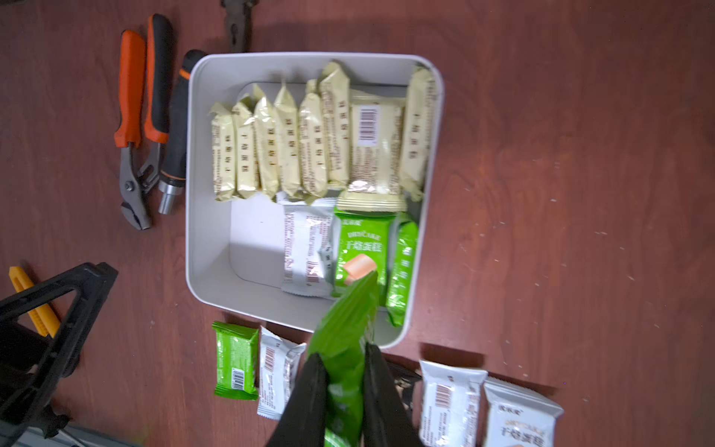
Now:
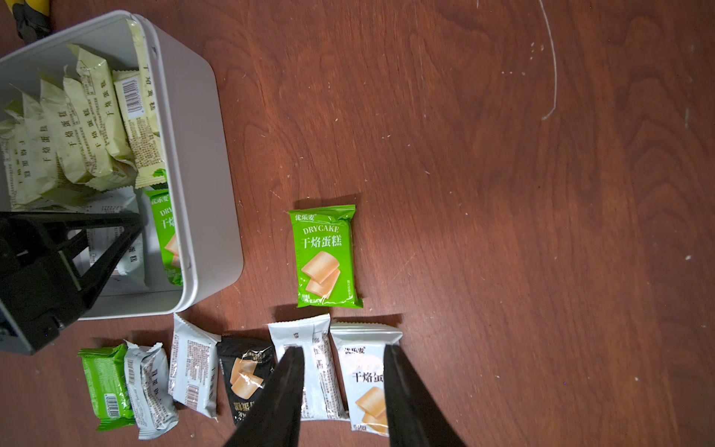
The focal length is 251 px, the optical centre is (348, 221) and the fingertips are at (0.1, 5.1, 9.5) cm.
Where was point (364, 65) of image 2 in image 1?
[603, 159]
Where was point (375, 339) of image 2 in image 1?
[535, 407]
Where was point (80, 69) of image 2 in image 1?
[325, 84]
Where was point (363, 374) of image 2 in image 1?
[511, 431]
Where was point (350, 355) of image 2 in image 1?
[502, 412]
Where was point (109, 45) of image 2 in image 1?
[368, 70]
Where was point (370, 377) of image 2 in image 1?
[518, 435]
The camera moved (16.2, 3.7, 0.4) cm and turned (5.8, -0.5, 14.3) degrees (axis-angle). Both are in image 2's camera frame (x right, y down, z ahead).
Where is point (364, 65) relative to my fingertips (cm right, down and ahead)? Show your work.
Same point in image 1: (603, 159)
Lens distortion: small
With the camera's turn undone = (603, 159) rotated by (-5.8, 0.5, -14.3) degrees = (580, 125)
Parallax in x = 580 - 364 = 216 px
Pixels from centre = 580 - 348 = 232 px
Depth = (focal length * move right - pixels from centre * move ahead) / parallax = (251 * 16.2 - 232 * 0.4) / 216 = (4066.2 - 92.8) / 216 = 3973.4 / 216 = 18.4 cm
Right of the camera: about 1.2 cm
Down from the camera: about -10.7 cm
Offset = (right, down, depth) - fingertips = (1.2, -10.7, 18.4) - (0.1, 5.1, 9.5) = (1.1, -15.8, 8.9) cm
If I closed now, would that point be between the fingertips? no
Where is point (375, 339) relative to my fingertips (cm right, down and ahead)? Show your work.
Same point in image 1: (535, 407)
Lens distortion: small
With the camera's turn undone = (535, 407) rotated by (-5.8, 0.5, -14.3) degrees = (600, 392)
Parallax in x = 600 - 375 = 225 px
Pixels from centre = 600 - 348 = 252 px
Depth = (focal length * move right - pixels from centre * move ahead) / parallax = (251 * 16.2 - 252 * 0.4) / 225 = (4066.2 - 100.8) / 225 = 3965.4 / 225 = 17.6 cm
Right of the camera: about 1.9 cm
Down from the camera: about 7.7 cm
Offset = (right, down, depth) - fingertips = (1.9, 7.7, 17.6) - (0.1, 5.1, 9.5) = (1.8, 2.6, 8.1) cm
If I closed now, would that point be between the fingertips? no
